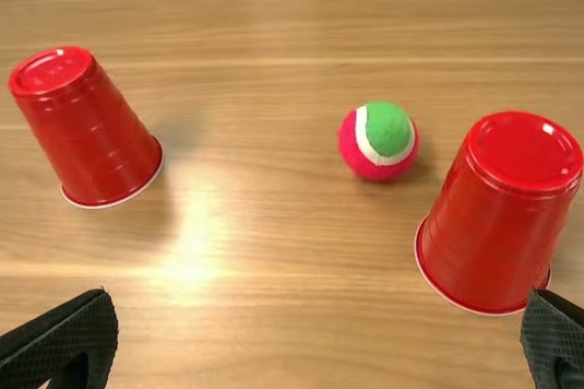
1. Suppose the red cup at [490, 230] is to be moved into the ball's column of the photo. Is the needed shift toward the left?
yes
2. Treating the image as a 2D array with row 0 at the bottom, is the red cup in a lower-numbered row than the ball?
yes
3. If a sideways scanning beam hits the ball after the red cup, is it travelling toward the right or left?
left
4. If this photo were rotated 180 degrees, which would then sit nearer the bottom edge, the ball or the red cup?
the ball
